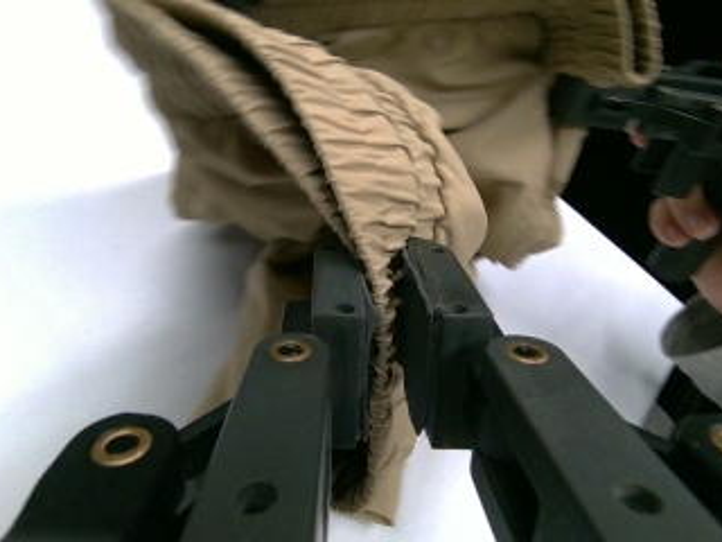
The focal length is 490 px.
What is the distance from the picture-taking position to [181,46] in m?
0.10

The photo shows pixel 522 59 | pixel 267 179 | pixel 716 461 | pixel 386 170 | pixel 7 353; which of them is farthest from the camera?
pixel 522 59

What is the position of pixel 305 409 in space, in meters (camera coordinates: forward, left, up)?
(0.061, 0.007, -0.017)

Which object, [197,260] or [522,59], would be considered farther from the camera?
[197,260]

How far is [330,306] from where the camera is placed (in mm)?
85

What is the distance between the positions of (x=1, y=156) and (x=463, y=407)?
0.28 m

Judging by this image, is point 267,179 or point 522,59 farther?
point 522,59

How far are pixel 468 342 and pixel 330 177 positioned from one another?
4.3 centimetres

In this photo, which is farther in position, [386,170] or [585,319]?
[585,319]

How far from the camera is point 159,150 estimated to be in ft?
0.99

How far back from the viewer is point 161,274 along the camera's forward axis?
0.816ft

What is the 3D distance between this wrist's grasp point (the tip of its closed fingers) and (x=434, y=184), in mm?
29

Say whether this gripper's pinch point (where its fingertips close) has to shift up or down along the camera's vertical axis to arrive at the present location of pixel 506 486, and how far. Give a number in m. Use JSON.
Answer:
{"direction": "down", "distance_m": 0.028}

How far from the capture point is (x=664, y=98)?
21.9cm

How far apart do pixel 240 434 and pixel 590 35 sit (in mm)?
221

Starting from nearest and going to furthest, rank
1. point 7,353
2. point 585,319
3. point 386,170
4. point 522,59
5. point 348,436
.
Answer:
point 348,436
point 386,170
point 7,353
point 522,59
point 585,319

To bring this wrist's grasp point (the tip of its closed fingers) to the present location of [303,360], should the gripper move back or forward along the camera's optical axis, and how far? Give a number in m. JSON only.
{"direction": "back", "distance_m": 0.040}

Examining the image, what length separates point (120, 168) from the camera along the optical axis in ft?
0.92

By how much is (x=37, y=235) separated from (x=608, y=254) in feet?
1.50

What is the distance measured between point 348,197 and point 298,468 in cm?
6.0

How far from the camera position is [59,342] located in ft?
0.68

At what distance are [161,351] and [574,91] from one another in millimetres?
223

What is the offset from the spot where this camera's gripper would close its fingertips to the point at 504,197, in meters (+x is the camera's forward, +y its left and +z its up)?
(0.110, -0.058, 0.035)

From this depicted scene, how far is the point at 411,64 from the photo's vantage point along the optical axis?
20.8 centimetres

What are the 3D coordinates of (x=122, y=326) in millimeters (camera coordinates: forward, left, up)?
(223, 110, -26)

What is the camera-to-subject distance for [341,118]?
0.343 feet

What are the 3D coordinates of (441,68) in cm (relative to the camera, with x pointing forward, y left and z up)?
(21.0, -3.4, 8.6)
